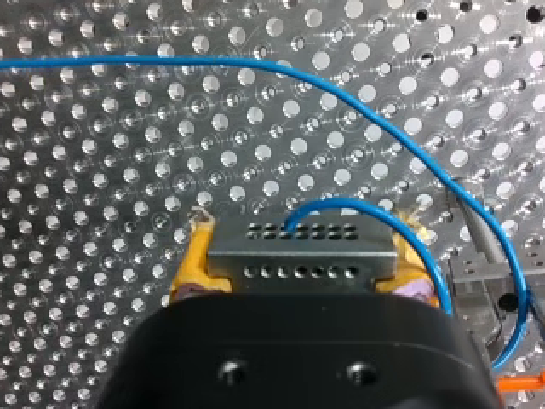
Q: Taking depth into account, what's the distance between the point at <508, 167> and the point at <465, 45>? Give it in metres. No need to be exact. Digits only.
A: 0.06
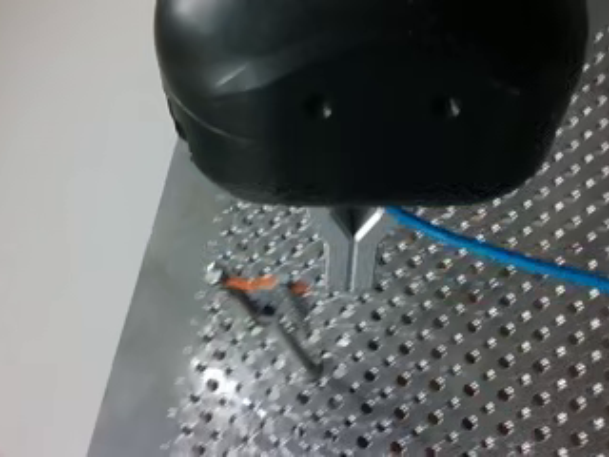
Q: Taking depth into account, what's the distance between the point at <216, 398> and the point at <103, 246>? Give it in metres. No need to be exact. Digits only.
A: 0.15
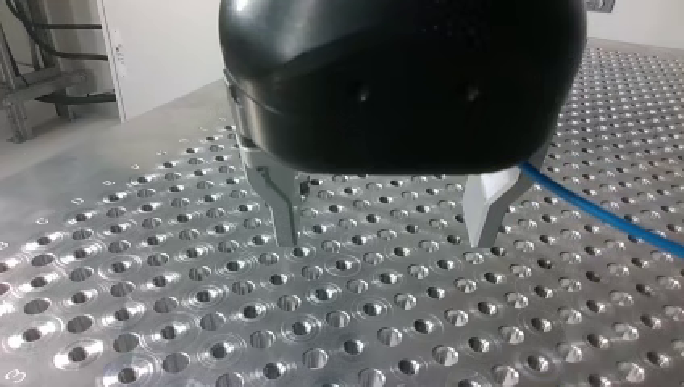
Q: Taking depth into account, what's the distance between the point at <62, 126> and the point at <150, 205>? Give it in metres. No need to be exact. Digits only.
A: 1.96
